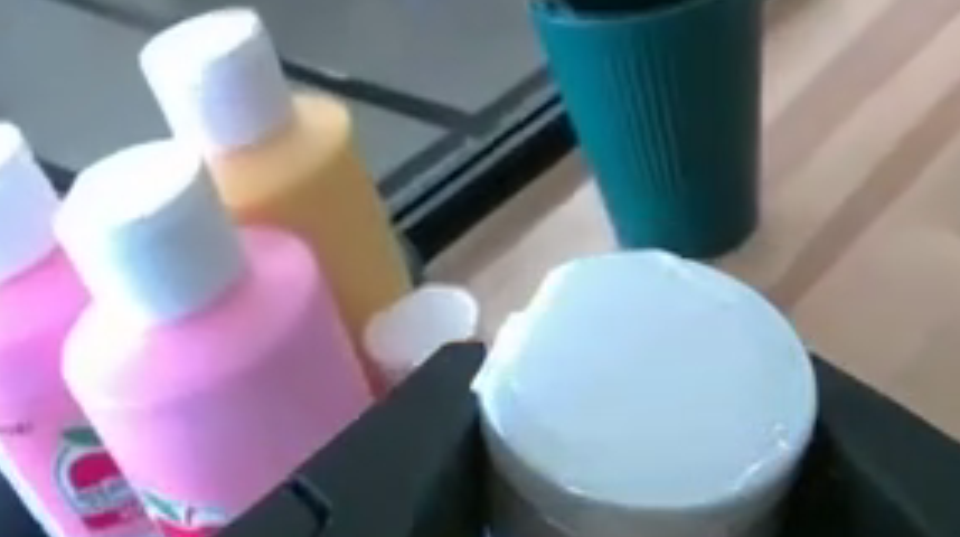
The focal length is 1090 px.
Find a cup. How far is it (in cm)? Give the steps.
Position in the image: (649, 48)
Edges: (556, 81), (761, 87)
Size in pixels = sqrt((761 - 556)^2 + (87 - 81)^2) = 205 px
Real size ≈ 6.8 cm
Depth = focal length * real size / size in pixels = 1090 * 6.8 / 205 = 36.2 cm
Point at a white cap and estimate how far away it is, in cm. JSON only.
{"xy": [152, 239], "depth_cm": 18.0}
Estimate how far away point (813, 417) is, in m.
0.088
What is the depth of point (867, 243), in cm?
38.5
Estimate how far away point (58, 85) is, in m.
3.037
